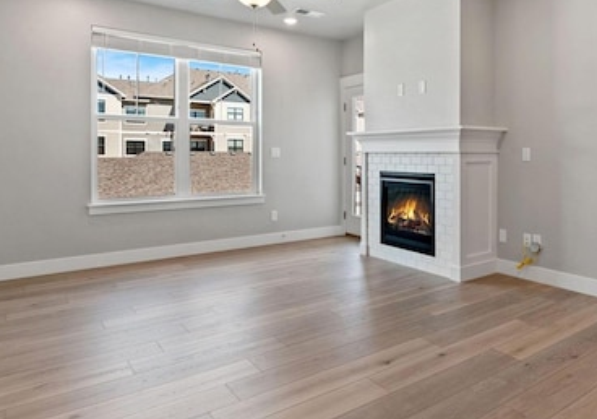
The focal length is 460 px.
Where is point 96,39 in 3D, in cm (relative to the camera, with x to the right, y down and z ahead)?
(-200, -174, 493)

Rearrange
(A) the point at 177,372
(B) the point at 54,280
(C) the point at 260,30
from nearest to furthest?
(A) the point at 177,372, (B) the point at 54,280, (C) the point at 260,30

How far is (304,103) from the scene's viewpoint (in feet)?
20.2

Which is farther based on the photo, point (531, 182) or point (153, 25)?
point (153, 25)

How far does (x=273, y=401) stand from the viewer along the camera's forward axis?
87.4 inches

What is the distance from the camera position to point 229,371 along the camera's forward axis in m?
2.57

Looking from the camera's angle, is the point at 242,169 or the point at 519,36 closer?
the point at 519,36

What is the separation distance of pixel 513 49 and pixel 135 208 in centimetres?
417

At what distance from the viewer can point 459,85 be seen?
3889 mm

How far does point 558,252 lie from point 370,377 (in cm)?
231

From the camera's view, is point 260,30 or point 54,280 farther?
point 260,30

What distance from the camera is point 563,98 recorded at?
3.51 meters

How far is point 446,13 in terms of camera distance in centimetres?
396

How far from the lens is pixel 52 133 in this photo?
4.83 m

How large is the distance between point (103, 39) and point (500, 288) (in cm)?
458

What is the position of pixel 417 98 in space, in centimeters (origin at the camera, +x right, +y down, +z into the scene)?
(121, -111, 437)

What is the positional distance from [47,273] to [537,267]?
4588 mm

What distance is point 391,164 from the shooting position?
4819 millimetres

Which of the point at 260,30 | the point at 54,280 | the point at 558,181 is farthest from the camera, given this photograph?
the point at 260,30

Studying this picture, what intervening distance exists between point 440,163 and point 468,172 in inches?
11.1

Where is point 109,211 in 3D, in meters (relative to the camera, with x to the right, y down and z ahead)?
(-1.89, 0.00, 5.12)

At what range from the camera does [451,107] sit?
13.1 ft

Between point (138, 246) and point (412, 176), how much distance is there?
3.03 metres
